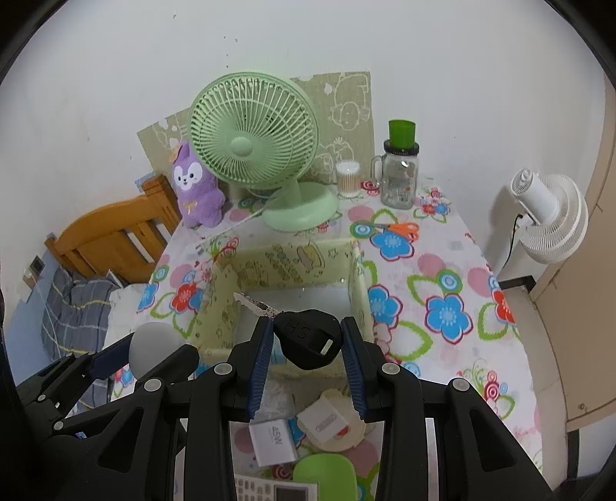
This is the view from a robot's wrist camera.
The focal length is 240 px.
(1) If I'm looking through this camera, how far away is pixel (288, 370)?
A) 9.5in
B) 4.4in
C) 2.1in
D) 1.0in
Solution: A
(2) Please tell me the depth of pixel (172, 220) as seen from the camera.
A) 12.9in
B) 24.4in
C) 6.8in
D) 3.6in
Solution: B
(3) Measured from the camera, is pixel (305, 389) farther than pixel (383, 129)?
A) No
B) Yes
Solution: A
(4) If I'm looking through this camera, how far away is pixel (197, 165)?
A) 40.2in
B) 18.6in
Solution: B
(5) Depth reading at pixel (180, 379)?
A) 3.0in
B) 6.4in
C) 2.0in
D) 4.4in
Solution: D
